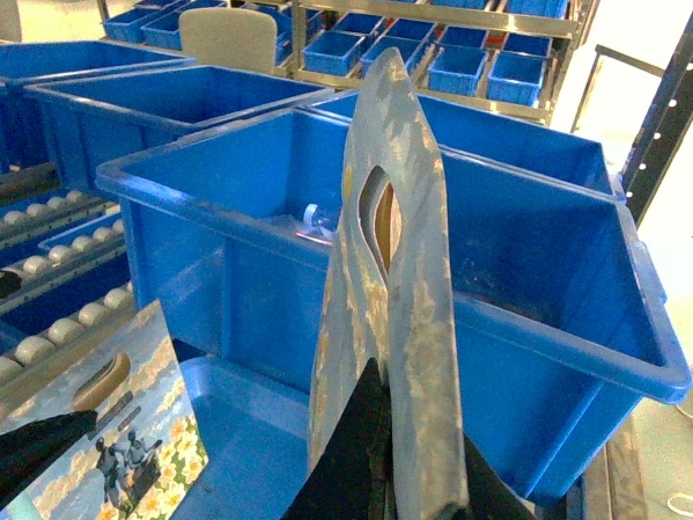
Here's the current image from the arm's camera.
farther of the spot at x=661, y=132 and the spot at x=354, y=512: spot at x=661, y=132
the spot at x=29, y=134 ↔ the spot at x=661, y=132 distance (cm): 100
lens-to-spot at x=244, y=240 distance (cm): 35
